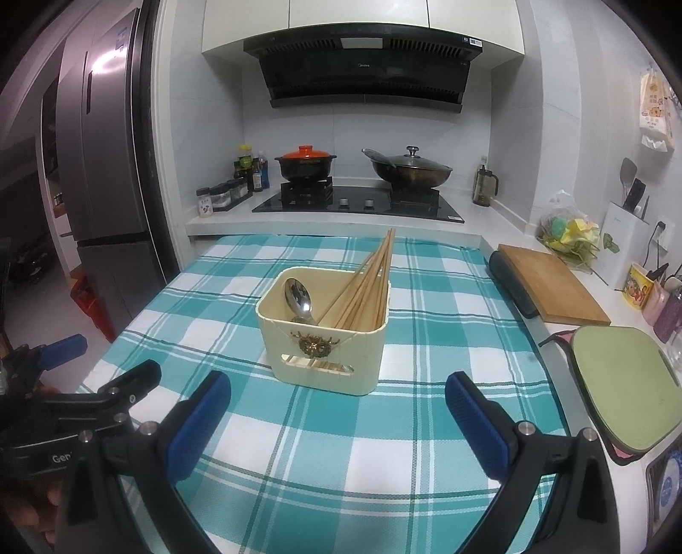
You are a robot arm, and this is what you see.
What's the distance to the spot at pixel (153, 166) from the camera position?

25.6 in

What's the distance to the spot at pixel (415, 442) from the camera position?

11.1 in

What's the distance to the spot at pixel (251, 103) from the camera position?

40.8 in

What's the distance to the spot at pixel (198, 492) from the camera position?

8.4 in

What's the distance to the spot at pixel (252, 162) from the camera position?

43.9 in

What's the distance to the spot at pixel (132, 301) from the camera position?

42.1 in

